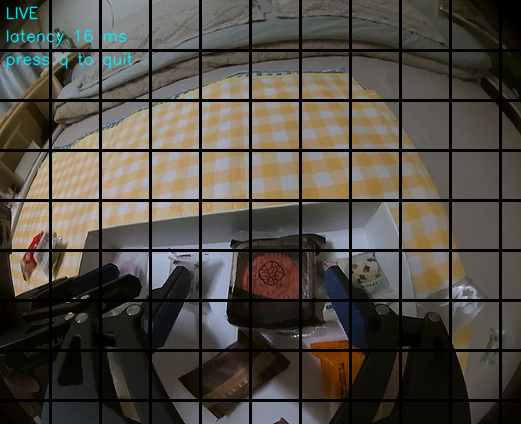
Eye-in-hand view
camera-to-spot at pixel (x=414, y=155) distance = 20.2cm
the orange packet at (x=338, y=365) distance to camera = 10.6cm
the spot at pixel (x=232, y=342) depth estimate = 14.8cm
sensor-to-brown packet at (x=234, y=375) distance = 12.3cm
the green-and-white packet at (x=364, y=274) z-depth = 13.1cm
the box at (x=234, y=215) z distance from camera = 16.1cm
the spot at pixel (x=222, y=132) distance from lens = 26.7cm
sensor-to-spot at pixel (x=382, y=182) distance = 19.4cm
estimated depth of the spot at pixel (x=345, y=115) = 25.1cm
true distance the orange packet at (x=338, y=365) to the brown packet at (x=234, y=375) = 8.1cm
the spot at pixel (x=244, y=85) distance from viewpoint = 31.0cm
